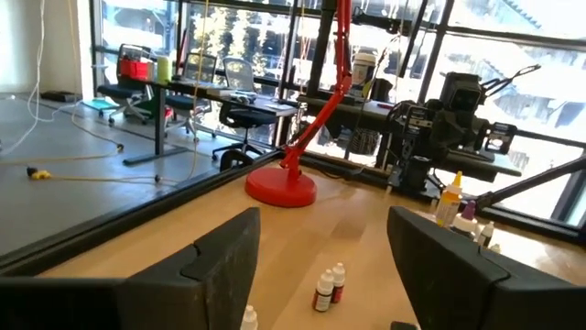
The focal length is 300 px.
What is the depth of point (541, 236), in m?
0.642
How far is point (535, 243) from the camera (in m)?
0.600
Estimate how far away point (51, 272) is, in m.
0.307
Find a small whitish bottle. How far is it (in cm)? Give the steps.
Position in the image: (322, 296)
Edges: (319, 311), (329, 270)
Span in pixels = sqrt((329 - 319)^2 + (311 - 270)^2) = 42 px
Physical span: about 4.5 cm
Depth = focal length * physical span / span in pixels = 300 * 4.5 / 42 = 32.1 cm
